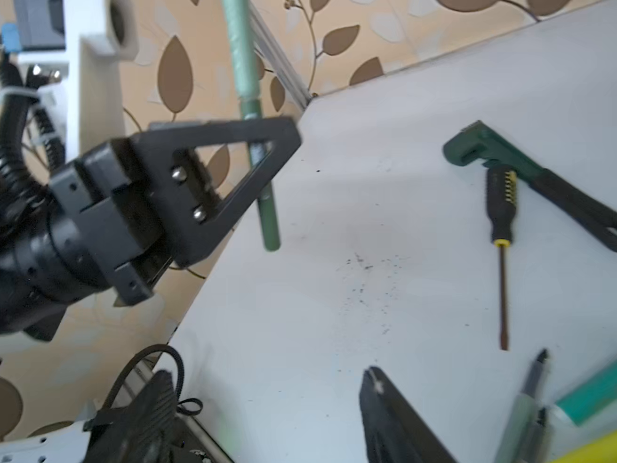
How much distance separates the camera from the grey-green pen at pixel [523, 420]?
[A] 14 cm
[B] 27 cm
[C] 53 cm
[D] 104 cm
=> [B]
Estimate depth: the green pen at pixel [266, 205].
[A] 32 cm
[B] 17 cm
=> [B]
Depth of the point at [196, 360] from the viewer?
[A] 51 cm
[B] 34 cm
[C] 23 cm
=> [A]
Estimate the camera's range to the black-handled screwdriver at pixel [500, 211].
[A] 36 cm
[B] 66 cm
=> [A]
